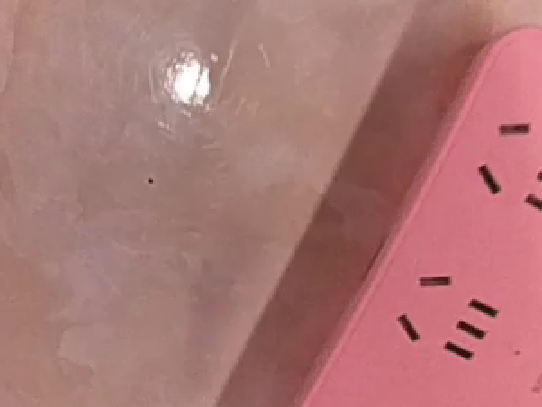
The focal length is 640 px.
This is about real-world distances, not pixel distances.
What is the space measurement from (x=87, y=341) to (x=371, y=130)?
10.9 centimetres

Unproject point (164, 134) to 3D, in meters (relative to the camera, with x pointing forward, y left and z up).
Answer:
(0.180, 0.030, 0.020)

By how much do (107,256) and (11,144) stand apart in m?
0.045

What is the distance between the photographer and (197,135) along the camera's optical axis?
17.9 cm

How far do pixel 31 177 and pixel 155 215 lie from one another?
4.0cm

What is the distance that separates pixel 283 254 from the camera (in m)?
0.185

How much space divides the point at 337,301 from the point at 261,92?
2.56 inches

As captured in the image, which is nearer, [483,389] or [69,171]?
[483,389]

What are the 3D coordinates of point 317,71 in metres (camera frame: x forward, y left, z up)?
(0.174, -0.013, 0.037)

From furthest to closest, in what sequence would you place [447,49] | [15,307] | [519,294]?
[15,307], [447,49], [519,294]

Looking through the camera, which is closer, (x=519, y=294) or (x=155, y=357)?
(x=519, y=294)

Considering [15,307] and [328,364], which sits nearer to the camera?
[328,364]

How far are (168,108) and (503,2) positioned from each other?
10.1 cm

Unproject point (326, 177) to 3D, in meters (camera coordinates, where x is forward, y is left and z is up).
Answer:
(0.180, -0.016, 0.007)

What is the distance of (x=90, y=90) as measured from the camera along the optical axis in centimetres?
17.8

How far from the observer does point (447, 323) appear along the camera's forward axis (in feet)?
0.501

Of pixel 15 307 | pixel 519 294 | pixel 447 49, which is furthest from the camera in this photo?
pixel 15 307

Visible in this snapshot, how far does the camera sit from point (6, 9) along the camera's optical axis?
174 mm

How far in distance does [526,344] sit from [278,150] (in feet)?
0.282

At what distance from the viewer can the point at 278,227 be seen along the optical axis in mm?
184

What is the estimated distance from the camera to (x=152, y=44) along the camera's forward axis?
0.175m

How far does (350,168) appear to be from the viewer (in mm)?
180

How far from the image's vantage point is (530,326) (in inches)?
5.84
